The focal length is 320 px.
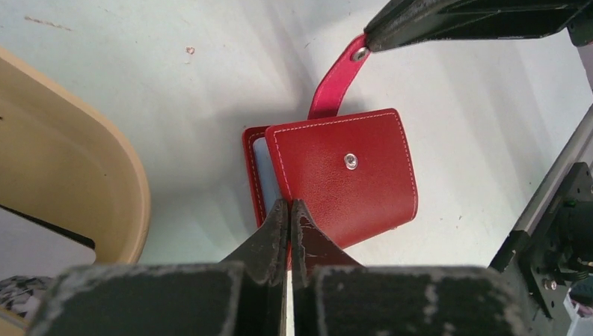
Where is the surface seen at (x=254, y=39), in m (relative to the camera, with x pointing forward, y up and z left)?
(0.182, 0.073, 0.024)

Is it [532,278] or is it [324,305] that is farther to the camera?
[532,278]

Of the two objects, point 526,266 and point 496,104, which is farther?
point 496,104

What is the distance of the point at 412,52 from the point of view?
25.6cm

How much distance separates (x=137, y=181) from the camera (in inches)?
4.00

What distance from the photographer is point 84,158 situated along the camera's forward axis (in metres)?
0.13

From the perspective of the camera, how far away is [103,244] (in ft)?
0.41

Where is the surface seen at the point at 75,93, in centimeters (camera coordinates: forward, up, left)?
(13.3, 3.1, 9.3)

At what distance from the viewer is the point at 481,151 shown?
29.3cm

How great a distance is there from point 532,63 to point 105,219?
451 mm

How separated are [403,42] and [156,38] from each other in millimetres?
118

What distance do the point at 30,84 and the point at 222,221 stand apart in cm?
9.3

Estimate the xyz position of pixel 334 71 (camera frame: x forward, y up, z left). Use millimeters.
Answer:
(168, 51, -20)

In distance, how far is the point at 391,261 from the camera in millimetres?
218

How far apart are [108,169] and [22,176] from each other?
29 millimetres

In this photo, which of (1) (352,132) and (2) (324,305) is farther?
(1) (352,132)

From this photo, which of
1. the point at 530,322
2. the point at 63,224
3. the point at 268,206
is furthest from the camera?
the point at 530,322

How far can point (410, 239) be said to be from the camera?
0.755 feet

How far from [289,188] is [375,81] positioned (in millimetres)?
124

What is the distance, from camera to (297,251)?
0.09 metres

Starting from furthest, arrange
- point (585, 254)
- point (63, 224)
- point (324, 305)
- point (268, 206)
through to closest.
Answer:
point (585, 254)
point (268, 206)
point (63, 224)
point (324, 305)

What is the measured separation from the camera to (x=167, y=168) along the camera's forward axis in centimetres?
14.9

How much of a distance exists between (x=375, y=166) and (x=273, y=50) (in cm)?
9.0
